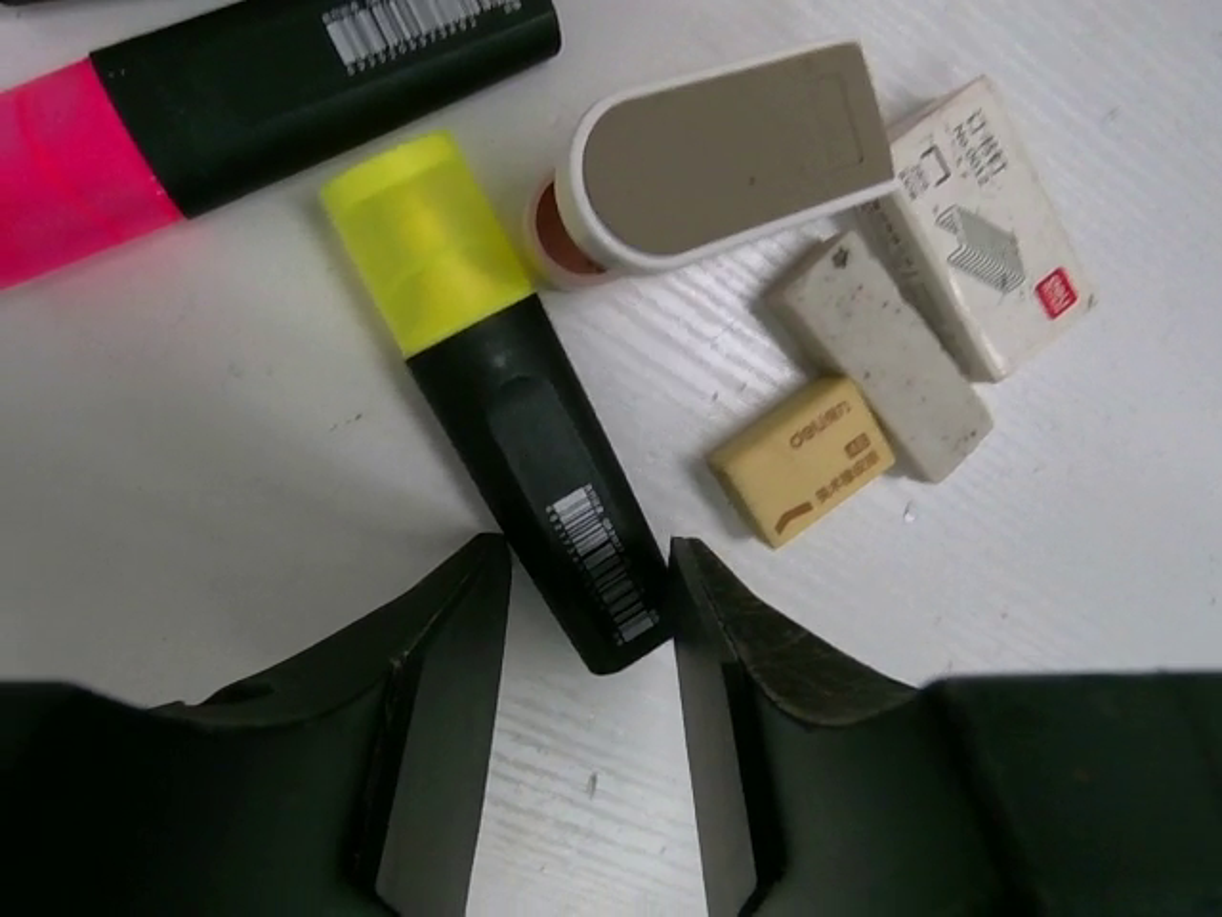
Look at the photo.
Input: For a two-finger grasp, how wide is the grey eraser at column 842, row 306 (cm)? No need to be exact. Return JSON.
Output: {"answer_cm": 2}
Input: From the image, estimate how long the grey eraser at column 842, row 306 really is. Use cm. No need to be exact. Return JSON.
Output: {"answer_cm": 5}
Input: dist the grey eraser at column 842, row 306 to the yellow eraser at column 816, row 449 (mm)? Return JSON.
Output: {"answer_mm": 29}
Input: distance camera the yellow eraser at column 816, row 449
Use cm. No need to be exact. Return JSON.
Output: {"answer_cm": 15}
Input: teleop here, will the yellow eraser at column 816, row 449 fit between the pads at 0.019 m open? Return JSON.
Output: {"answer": false}
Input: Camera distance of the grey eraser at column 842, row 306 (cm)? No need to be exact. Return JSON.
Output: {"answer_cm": 15}
